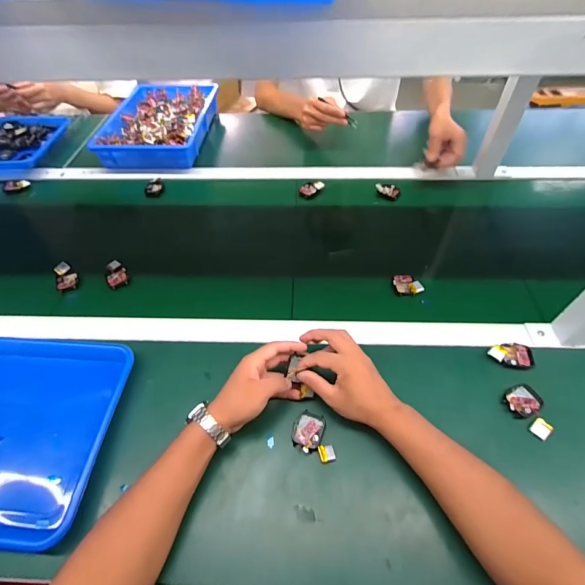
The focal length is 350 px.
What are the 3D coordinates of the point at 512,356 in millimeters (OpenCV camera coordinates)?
(316, 91, 503)

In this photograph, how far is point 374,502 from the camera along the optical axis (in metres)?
0.411

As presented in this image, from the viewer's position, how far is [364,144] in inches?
44.07

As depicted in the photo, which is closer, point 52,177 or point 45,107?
point 52,177

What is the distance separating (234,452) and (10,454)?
0.292 meters

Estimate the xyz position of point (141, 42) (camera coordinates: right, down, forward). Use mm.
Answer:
(-114, -189, 266)

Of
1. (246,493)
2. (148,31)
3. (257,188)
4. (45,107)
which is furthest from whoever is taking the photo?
(45,107)

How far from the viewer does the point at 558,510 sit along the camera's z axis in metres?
0.412

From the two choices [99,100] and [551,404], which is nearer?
[551,404]

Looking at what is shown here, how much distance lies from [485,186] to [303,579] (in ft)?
2.638

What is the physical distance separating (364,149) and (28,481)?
1.128 m

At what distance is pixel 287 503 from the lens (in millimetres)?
415

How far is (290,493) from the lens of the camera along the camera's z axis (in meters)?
0.421

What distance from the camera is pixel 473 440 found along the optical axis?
46.4 cm

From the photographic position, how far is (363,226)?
122.2 cm

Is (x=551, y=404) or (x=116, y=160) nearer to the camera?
(x=551, y=404)

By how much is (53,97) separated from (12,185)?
1.140 feet

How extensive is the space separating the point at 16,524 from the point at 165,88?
3.321ft

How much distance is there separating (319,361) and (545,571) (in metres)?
0.285

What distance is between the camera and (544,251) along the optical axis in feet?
2.827

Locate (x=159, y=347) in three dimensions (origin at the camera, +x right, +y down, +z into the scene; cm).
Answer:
(-20.4, 8.5, 53.9)

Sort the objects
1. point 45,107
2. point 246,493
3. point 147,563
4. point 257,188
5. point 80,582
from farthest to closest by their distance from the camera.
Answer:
1. point 45,107
2. point 257,188
3. point 246,493
4. point 147,563
5. point 80,582

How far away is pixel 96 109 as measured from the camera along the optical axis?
1.049 meters
